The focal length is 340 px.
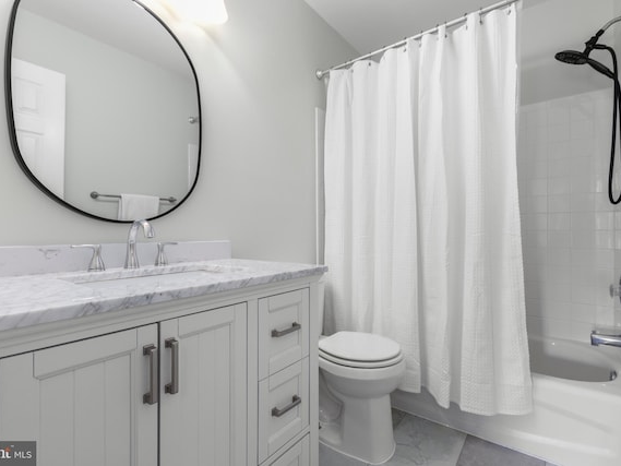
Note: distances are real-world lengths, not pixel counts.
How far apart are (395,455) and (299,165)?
5.21ft

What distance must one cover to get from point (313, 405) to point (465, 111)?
1.46 metres

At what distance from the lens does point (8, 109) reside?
3.18 ft

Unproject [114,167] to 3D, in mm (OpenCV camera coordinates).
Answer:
(-711, -236, 1211)

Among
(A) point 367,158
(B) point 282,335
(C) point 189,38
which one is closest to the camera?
(B) point 282,335

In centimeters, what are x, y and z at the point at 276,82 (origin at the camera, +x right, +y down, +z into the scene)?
(-19, -85, 189)

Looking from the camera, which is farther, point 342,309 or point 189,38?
point 342,309

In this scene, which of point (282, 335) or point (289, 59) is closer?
point (282, 335)

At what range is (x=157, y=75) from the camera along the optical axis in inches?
52.4

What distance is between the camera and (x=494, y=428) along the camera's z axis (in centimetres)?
161

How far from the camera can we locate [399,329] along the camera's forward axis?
5.71ft

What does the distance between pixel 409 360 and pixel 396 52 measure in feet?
5.40

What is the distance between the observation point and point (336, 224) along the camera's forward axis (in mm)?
2032

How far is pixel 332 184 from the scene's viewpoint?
207 cm

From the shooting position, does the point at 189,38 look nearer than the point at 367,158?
Yes

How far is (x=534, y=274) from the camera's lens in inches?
90.6

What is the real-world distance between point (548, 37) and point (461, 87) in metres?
1.11

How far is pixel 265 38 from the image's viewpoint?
182 cm

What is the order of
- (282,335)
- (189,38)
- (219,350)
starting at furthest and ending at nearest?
(189,38) → (282,335) → (219,350)

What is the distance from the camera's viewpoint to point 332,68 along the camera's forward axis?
2253 millimetres

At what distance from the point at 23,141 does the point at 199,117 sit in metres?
0.63

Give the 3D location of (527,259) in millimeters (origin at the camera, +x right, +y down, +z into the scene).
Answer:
(1514, 183, 2338)

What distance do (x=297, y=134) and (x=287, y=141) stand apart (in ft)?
0.36
